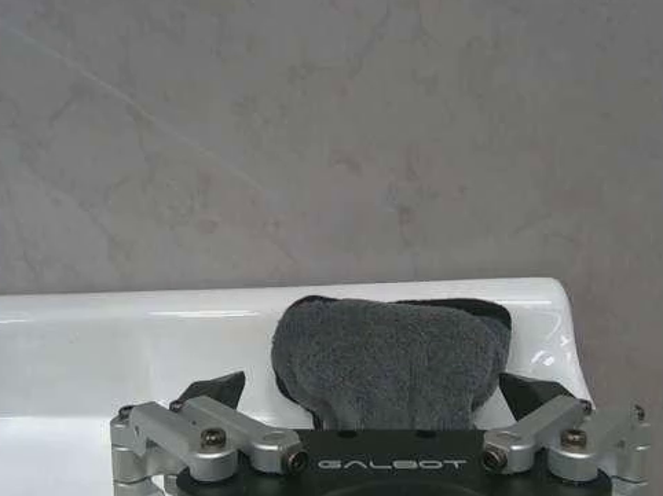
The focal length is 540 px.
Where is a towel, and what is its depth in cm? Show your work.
Pixel: (384, 364)
Edge pixels: (271, 362), (505, 366)
Size in the image = √((505 - 271)² + (366 - 362)²) = 234 px
True size ≈ 10.4 cm
Depth = focal length × true size / size in the image = 540 × 10.4 / 234 = 24.0 cm
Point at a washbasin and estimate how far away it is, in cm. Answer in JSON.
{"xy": [80, 316], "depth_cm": 28.3}
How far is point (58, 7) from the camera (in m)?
0.232
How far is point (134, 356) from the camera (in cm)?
28.4
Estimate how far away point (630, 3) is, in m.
0.227
